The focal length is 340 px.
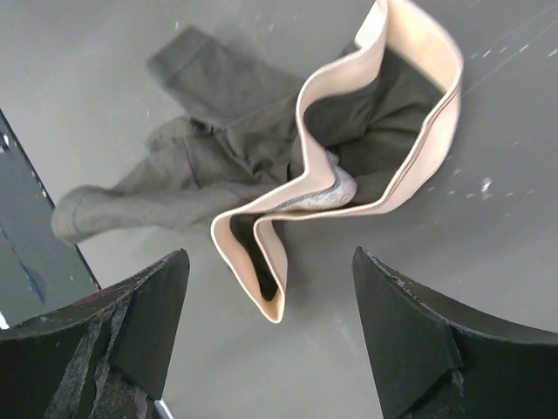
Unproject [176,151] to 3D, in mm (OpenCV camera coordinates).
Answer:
(-76, -45, 253)

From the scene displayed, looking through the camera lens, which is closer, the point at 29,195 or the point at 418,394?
the point at 418,394

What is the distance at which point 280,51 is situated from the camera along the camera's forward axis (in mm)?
249

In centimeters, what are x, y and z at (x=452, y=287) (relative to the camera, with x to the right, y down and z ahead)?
(11.9, 5.1, 23.2)

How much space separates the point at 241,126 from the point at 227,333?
16.6 centimetres

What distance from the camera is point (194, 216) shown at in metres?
0.20

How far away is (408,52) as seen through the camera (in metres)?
0.22

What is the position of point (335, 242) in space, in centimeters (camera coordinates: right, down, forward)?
(4.1, 2.2, 25.1)

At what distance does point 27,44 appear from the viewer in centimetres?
31.1

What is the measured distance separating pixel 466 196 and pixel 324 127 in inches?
4.13

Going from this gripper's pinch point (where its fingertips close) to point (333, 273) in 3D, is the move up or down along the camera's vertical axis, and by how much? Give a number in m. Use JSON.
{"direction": "down", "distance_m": 0.025}

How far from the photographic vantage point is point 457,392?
0.216 feet

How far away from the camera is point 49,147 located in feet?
1.03

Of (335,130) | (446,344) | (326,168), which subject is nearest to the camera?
(446,344)

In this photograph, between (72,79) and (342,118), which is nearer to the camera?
(342,118)

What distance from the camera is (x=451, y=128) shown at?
209 mm

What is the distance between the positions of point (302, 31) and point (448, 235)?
175 mm

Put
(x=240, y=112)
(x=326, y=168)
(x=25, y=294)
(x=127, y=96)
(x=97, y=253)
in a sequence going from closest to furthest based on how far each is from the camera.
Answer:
(x=326, y=168), (x=240, y=112), (x=127, y=96), (x=97, y=253), (x=25, y=294)

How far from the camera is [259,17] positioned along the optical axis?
0.824 ft

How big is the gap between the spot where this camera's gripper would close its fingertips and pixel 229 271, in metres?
0.13

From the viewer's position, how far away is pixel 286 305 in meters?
0.27

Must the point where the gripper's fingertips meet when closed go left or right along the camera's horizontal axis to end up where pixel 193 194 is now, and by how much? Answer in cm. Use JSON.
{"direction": "left", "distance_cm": 4.8}

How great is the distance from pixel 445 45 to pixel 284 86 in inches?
4.22

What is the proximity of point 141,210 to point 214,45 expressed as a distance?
14.2 cm

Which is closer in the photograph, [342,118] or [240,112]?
[342,118]

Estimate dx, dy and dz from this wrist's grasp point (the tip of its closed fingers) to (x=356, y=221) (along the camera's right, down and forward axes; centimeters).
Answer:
(5.9, -1.4, 9.6)

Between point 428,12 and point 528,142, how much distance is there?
0.11 m
